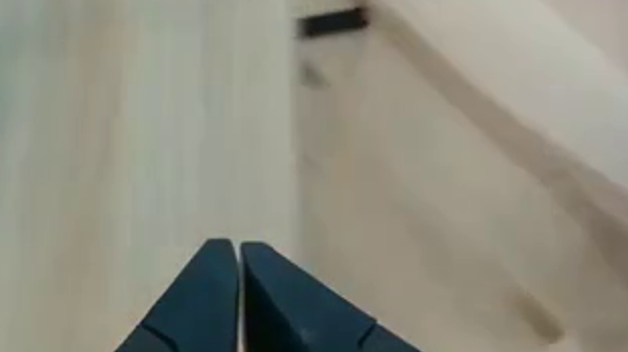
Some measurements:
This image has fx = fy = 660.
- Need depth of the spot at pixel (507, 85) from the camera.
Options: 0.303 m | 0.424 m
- 0.303 m
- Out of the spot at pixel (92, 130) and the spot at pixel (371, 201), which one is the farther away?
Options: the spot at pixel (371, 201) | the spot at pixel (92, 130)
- the spot at pixel (371, 201)
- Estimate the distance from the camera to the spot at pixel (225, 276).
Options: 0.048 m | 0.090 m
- 0.090 m
